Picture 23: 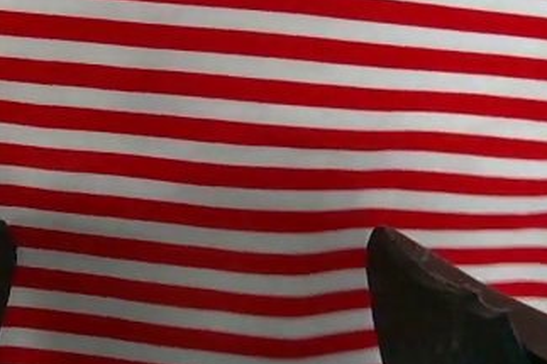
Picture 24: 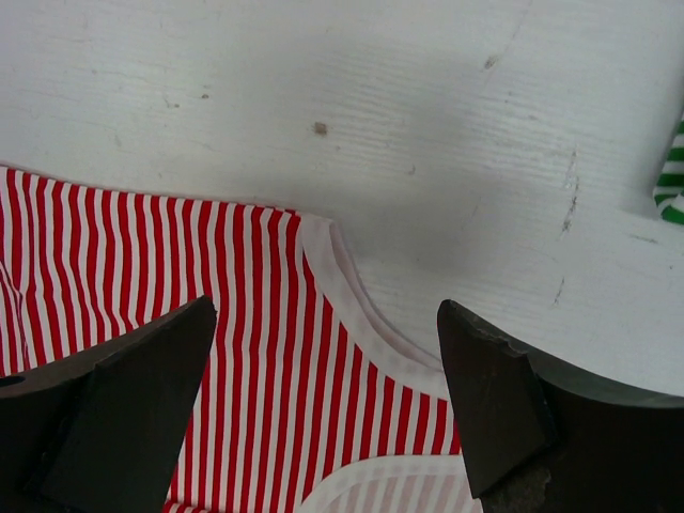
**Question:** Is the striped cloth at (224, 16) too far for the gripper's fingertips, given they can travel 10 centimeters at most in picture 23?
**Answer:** no

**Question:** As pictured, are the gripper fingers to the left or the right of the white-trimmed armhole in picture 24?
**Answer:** left

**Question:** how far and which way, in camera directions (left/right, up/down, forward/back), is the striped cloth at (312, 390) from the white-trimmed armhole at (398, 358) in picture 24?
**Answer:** left: 4 centimeters, down: 2 centimeters, forward: 2 centimeters

